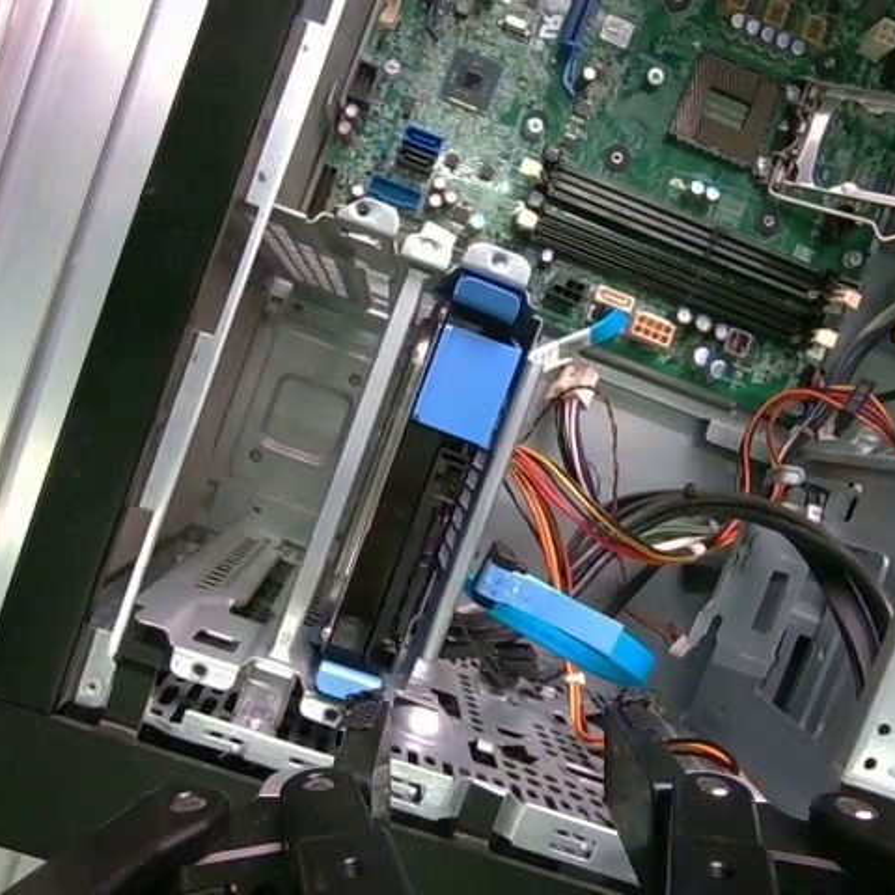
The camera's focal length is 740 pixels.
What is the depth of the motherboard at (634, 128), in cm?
33.1
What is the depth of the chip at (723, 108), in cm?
34.2
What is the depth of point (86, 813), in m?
0.176
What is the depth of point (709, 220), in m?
0.333
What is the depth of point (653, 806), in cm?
10.9
